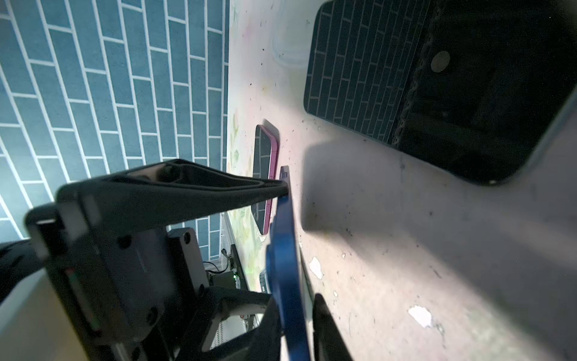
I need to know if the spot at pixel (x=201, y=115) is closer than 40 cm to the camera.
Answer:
no
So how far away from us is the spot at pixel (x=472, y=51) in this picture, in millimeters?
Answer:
77
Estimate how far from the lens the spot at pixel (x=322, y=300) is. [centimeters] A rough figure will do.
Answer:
9
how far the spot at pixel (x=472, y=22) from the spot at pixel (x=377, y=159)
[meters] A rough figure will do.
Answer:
0.07
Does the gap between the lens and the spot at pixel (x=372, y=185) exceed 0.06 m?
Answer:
yes
